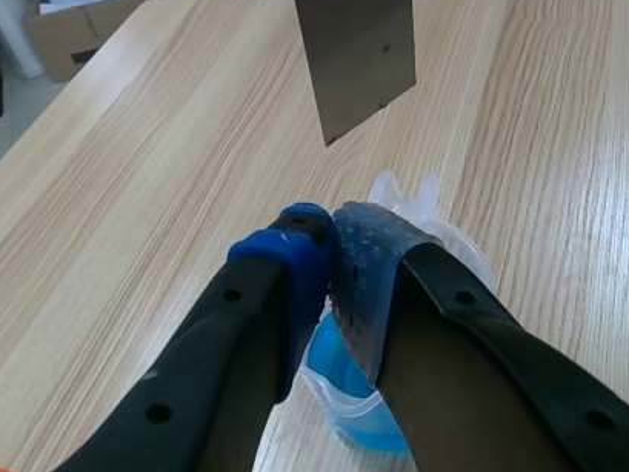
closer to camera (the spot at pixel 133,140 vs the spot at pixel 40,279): spot at pixel 40,279
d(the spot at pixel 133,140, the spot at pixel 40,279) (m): 0.151
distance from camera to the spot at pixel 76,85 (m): 0.595
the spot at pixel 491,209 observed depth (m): 0.385
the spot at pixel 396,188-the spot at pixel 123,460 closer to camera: spot at pixel 123,460
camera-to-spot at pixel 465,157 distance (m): 0.422
